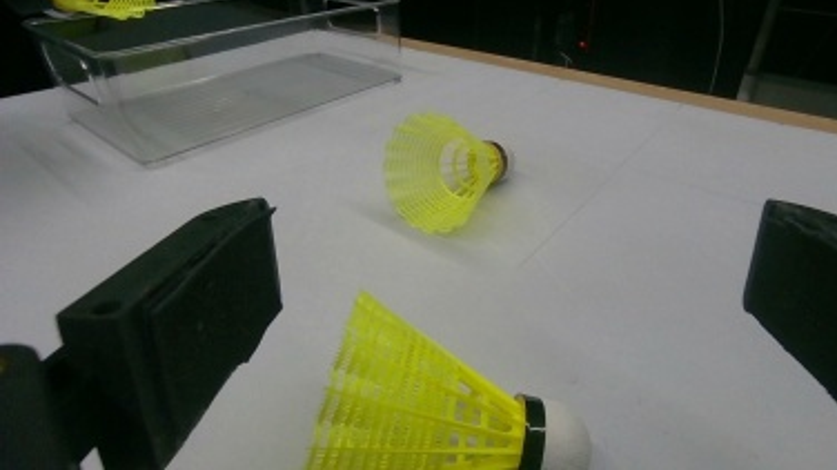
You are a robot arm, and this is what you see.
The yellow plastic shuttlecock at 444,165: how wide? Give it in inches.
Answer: My estimate is 2.4 inches.
